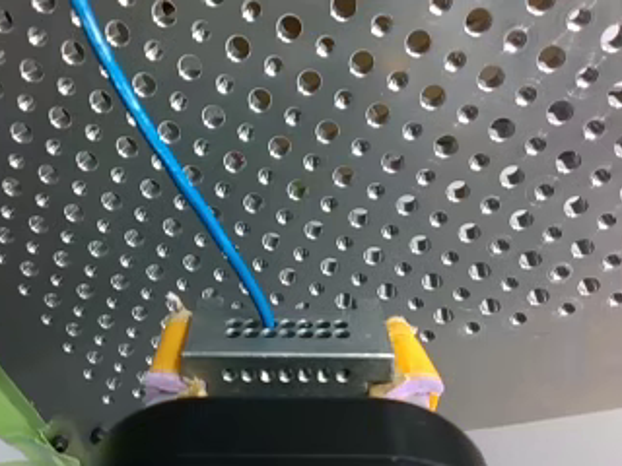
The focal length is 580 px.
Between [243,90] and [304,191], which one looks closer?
[243,90]

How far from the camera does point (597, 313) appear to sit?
0.26m

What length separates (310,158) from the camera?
0.24m

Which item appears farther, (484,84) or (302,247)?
(302,247)

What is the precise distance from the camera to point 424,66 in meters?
0.21

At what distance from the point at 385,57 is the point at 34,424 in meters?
0.29

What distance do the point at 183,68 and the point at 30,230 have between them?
0.365ft

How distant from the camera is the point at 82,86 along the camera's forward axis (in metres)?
0.23

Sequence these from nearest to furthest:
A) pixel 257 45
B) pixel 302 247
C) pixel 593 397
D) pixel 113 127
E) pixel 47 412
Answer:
pixel 257 45, pixel 113 127, pixel 302 247, pixel 593 397, pixel 47 412

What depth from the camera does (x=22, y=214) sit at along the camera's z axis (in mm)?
261

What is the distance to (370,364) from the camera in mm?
112

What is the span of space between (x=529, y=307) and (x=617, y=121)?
87mm

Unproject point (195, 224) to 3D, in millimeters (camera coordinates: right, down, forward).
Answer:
(-51, -4, 254)

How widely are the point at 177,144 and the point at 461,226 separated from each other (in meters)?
0.12

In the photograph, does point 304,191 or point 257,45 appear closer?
point 257,45

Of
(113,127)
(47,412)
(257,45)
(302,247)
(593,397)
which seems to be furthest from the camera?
(47,412)

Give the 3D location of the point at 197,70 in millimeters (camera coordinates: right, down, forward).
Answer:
(-43, -61, 219)

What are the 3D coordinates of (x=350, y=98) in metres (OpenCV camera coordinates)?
(0.015, -0.050, 0.221)

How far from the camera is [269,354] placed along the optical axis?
11.1cm

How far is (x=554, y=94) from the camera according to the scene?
212 millimetres

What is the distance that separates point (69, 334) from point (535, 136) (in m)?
0.24

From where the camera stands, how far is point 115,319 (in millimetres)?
289

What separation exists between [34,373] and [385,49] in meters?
0.25
